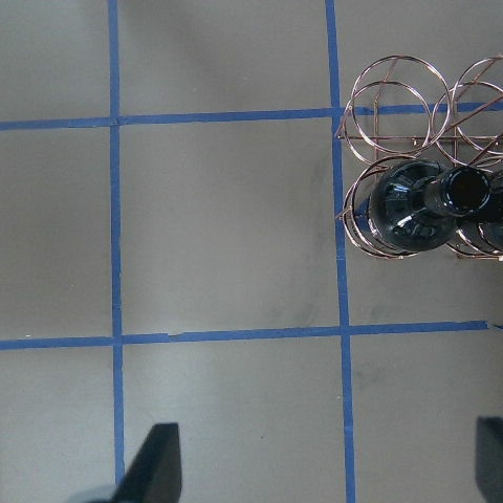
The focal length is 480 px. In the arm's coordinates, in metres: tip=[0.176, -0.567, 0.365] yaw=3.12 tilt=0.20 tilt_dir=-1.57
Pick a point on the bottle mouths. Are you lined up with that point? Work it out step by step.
Bottle mouths: at (466, 191)
Going straight down, the gripper lands at: (303, 340)
Gap right in the image ≈ 0.090 m
Gap up in the image ≈ 0.103 m
Image right, in the arm's axes = (cos(yaw), sin(yaw)) = (cos(3.12), sin(3.12)) = (-1.000, 0.022)
Image up, in the arm's axes = (-sin(yaw), cos(yaw)) = (-0.022, -1.000)
Move = gap right × image right + gap up × image up = 0.090 × (-1.000, 0.022) + 0.103 × (-0.022, -1.000) = (-0.092, -0.101) m
Target = tip + move = (0.176, -0.567) + (-0.092, -0.101) = (0.084, -0.668) m
Length of the move = √((-0.092)² + (-0.101)²) = 0.137 m
Lined up (within 0.02 m)? 0.137 ≥ 0.02, so no
